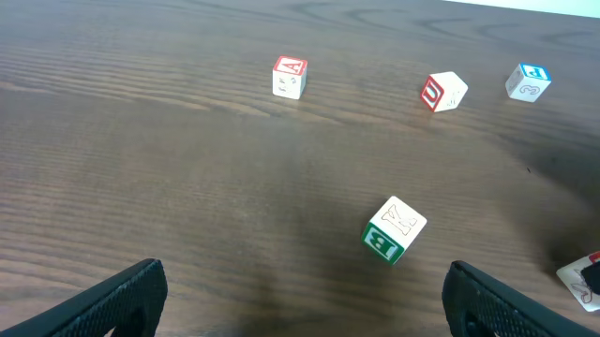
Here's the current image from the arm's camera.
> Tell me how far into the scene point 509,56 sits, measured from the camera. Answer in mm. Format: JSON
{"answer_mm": 424}
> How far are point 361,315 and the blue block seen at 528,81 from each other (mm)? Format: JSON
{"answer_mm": 325}
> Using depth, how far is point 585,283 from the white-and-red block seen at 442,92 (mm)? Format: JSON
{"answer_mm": 195}
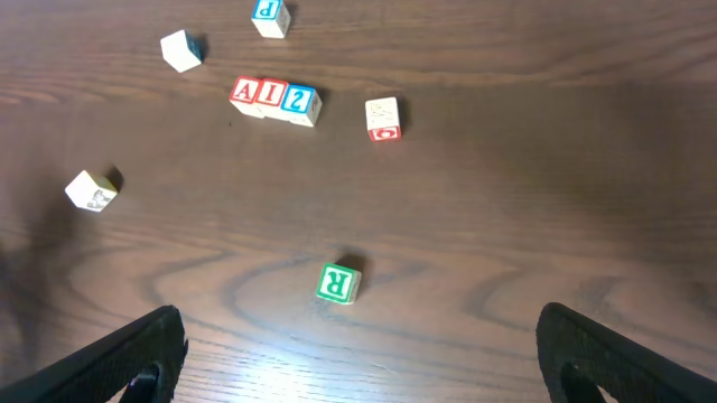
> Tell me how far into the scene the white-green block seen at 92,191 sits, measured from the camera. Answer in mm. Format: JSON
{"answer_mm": 388}
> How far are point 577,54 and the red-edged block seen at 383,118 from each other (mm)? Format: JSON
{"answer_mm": 202}
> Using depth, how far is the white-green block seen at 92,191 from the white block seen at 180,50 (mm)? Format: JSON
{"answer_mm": 184}
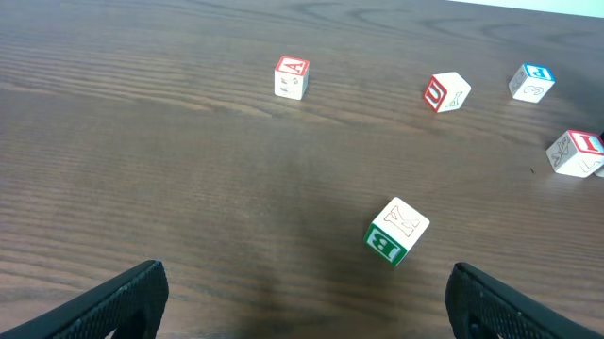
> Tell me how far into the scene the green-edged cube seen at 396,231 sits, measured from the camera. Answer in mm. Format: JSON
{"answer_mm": 203}
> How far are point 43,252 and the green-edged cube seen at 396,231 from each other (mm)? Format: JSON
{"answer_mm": 239}
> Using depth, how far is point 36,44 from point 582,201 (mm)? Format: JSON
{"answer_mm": 593}
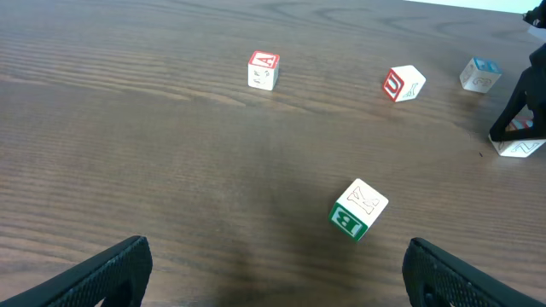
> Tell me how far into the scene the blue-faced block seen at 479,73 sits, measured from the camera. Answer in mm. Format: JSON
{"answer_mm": 341}
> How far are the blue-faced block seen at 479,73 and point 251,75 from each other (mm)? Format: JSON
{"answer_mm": 284}
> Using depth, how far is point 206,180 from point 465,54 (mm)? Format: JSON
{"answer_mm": 430}
